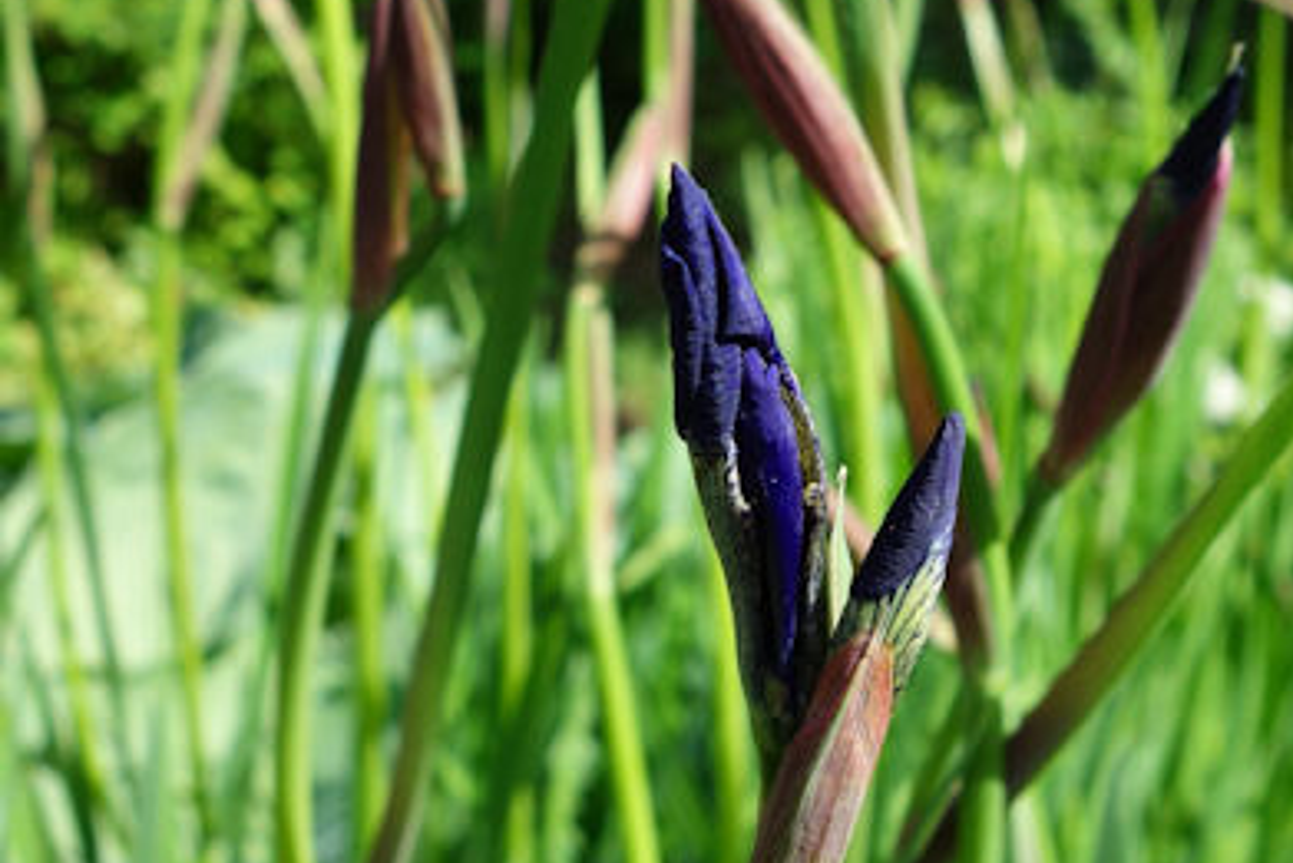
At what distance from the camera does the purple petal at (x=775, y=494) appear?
The camera is 247 mm from the purple petal at (x=775, y=494).
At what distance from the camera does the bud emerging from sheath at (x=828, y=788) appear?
The camera is 249 mm from the bud emerging from sheath at (x=828, y=788).
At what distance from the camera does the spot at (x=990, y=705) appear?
The camera is 308 mm from the spot at (x=990, y=705).
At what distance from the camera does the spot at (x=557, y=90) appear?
The camera is 283 mm from the spot at (x=557, y=90).
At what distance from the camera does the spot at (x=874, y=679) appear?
The camera is 245 mm from the spot at (x=874, y=679).
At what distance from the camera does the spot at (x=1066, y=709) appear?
The camera is 307 mm from the spot at (x=1066, y=709).
